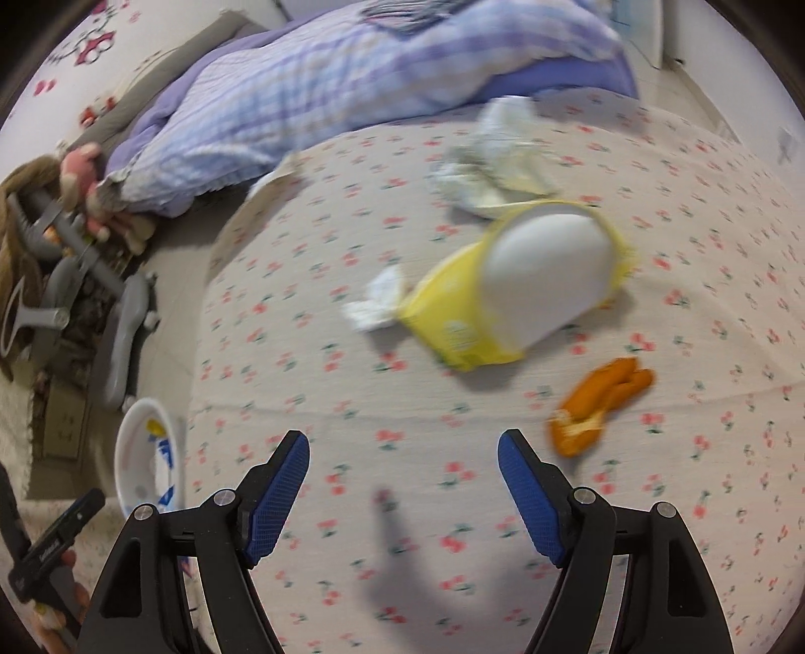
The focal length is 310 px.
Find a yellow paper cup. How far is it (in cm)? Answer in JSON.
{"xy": [508, 302], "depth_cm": 12.1}
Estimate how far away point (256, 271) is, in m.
0.26
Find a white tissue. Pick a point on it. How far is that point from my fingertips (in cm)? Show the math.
Where the fingertips would meet: at (408, 439), depth ~ 12.9 cm
White tissue: at (375, 302), depth ~ 18.5 cm
Forward = object depth - fingertip depth = 18.5 - 12.9 = 5.6 cm
Right of the fingertips ~ -1.9 cm
Down from the fingertips ~ -6.8 cm
Total distance = sqrt(forward**2 + right**2 + down**2) = sqrt(5.6**2 + (-1.9)**2 + (-6.8)**2) = 9.0 cm
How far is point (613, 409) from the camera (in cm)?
13.7
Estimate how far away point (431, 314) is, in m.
0.14
